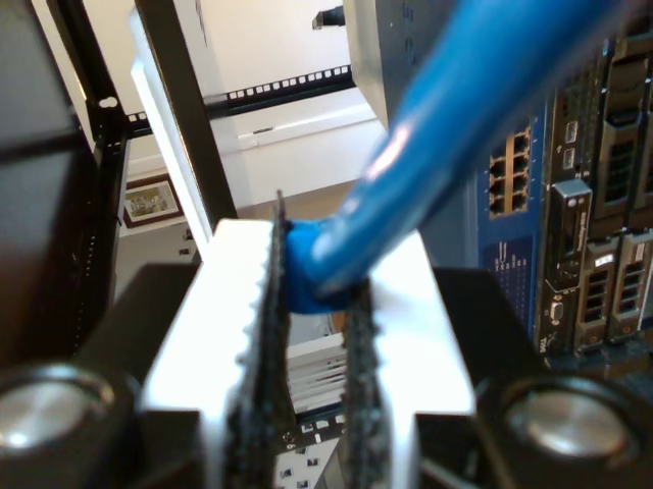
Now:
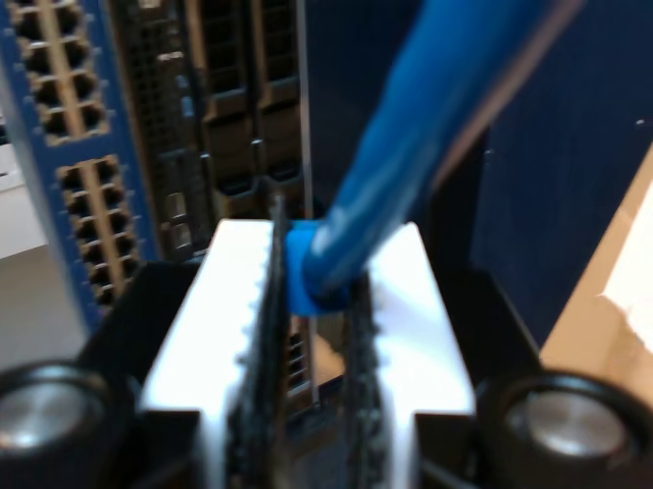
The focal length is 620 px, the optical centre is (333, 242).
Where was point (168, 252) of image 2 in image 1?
[553, 172]
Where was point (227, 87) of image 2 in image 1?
[638, 29]
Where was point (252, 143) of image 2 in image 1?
[646, 79]
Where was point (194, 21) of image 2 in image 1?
out of view
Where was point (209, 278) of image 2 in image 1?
on the gripper
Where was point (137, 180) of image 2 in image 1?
[544, 109]
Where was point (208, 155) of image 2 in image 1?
[607, 89]
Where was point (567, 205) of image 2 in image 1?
out of view
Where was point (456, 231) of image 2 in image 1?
out of view
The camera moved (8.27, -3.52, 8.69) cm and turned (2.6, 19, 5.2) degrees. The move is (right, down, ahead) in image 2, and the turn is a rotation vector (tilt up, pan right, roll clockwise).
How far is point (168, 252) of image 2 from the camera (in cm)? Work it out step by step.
Match in image 1: (553, 172)
Lens distortion: small
With the camera's turn undone = (553, 172) rotated by (-2.6, -19, -5.2) degrees = (333, 194)
Shift in x = 333 - 168 = 165 px
Pixels from centre = 333 - 333 = 0 px
Depth = (focal length × move right - pixels from centre × move ahead) / shift = (620 × 8.27 - 0 × 8.69) / 165 = (5127.4 - 0) / 165 = 5127.4 / 165 = 31.1 cm
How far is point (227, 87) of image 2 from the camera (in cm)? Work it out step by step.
Match in image 1: (638, 29)
Lens distortion: small
With the camera's turn undone = (638, 29) rotated by (-2.6, -19, -5.2) degrees = (393, 63)
Shift in x = 393 - 227 = 166 px
Pixels from centre = 393 - 333 = 60 px
Depth = (focal length × move right - pixels from centre × move ahead) / shift = (620 × 8.27 - 60 × 8.69) / 166 = (5127.4 - 521.4) / 166 = 4606 / 166 = 27.7 cm
